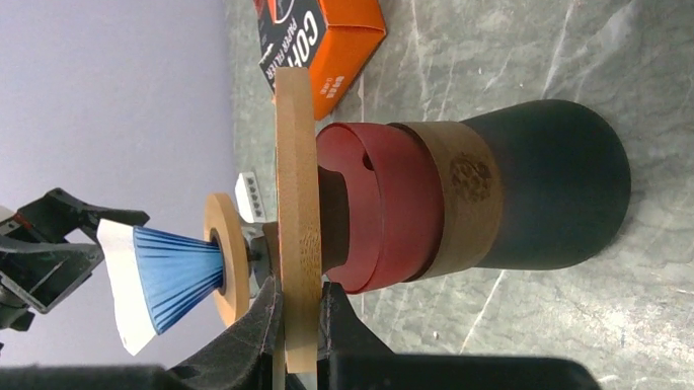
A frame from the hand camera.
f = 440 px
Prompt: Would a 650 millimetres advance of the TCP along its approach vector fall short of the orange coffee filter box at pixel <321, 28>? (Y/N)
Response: N

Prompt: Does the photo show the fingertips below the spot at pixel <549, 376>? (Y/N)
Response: N

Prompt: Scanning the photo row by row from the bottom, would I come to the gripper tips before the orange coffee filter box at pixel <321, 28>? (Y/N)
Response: Y

